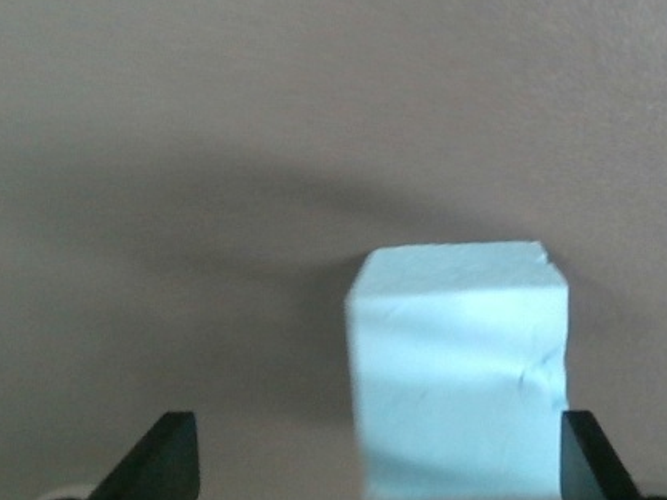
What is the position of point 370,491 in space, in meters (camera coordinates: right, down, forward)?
(0.011, 0.067, 0.177)

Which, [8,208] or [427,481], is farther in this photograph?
[8,208]

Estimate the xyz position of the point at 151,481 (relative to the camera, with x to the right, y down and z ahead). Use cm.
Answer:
(-3.7, 4.7, 13.4)

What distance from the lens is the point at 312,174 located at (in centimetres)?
22.7

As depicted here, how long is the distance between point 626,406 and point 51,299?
0.226 m

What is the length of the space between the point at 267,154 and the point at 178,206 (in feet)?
0.131

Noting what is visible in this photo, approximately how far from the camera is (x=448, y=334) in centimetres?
16.4

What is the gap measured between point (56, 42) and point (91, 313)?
0.338 ft

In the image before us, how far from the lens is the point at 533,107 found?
0.207m

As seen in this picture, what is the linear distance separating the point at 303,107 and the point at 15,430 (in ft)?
0.590

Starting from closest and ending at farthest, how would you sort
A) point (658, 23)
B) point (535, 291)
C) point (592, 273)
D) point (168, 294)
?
point (535, 291) → point (658, 23) → point (592, 273) → point (168, 294)

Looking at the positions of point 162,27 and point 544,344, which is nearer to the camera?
point 544,344

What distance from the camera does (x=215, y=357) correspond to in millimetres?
250

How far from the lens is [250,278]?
240mm

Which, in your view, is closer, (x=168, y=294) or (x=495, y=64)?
(x=495, y=64)

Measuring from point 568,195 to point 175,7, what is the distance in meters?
0.155

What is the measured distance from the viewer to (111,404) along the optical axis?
0.864 ft

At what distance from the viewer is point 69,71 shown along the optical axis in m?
0.233

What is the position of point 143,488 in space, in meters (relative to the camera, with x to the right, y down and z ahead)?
(-0.037, 0.047, 0.130)

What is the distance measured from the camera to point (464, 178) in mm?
217

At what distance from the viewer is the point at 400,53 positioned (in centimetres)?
21.1

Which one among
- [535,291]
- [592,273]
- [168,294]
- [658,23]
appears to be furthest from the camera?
[168,294]

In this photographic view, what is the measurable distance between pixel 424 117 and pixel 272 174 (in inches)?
2.33
